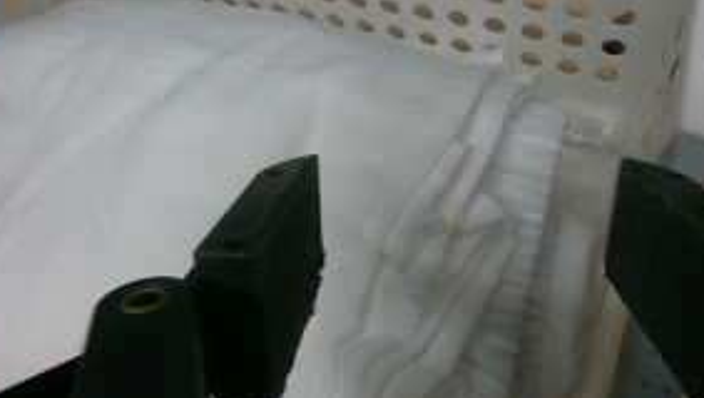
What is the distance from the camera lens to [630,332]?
0.095 m

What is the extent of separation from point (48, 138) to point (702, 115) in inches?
7.44

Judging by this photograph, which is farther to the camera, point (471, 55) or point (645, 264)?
point (471, 55)

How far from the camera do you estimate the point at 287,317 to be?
3.05 inches

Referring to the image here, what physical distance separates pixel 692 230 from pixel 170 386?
67 millimetres

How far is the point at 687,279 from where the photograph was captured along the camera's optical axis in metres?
0.071

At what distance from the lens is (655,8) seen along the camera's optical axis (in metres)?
0.167

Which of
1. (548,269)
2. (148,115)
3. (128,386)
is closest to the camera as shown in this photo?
(128,386)

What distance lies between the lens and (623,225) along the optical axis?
0.291 ft

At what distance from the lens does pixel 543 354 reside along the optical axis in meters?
0.179

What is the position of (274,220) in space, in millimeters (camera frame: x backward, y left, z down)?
(-75, 10, 3)

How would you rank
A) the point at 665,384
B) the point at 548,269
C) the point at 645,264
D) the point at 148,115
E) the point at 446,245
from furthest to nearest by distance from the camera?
the point at 548,269 > the point at 148,115 > the point at 446,245 > the point at 665,384 > the point at 645,264

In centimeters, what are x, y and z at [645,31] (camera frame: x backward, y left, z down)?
(-17.7, -10.3, -5.9)

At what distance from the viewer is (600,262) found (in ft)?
0.629

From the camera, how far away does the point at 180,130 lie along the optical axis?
0.536 ft

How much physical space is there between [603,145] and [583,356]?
8.6 centimetres

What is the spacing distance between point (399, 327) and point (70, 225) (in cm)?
10.0

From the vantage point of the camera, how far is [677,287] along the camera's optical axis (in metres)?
0.073

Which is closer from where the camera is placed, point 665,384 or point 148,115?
point 665,384

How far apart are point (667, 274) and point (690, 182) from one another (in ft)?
0.055

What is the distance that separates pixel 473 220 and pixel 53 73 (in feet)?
0.475

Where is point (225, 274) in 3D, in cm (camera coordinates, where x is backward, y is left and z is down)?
(-6.8, 1.5, 0.9)

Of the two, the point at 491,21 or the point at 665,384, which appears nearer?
the point at 665,384
